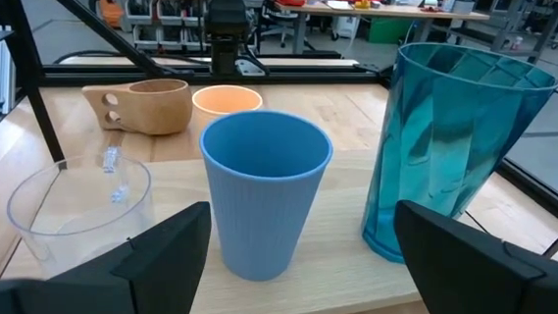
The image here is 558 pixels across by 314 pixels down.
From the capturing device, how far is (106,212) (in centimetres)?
23.3

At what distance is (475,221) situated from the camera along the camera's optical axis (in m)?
0.377

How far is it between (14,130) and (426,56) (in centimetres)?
54.7

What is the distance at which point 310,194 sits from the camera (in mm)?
192

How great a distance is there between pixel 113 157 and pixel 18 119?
0.396 meters

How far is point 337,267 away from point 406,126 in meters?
0.123

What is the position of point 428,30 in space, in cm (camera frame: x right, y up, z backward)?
(144.1, 121.9, -309.4)

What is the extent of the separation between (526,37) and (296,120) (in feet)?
14.390

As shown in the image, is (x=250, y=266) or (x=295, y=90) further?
(x=295, y=90)

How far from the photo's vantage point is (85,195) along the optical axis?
21.6 cm

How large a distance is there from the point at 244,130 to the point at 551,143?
2.992 metres

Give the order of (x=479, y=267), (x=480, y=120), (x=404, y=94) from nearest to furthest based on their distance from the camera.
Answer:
1. (x=479, y=267)
2. (x=480, y=120)
3. (x=404, y=94)

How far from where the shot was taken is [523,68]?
0.208 meters

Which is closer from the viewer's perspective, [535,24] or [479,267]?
[479,267]

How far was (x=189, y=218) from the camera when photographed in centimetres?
8.8

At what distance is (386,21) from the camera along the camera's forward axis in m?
3.681

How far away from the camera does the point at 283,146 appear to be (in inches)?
9.36

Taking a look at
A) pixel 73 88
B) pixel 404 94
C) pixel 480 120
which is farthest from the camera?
pixel 73 88

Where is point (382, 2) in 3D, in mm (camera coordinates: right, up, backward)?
(834, 1241, -2563)

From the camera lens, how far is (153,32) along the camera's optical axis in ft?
6.590

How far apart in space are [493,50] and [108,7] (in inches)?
156.12

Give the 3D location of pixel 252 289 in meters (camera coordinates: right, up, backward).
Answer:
(-0.019, -0.096, -0.229)

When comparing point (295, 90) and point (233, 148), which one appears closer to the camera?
point (233, 148)
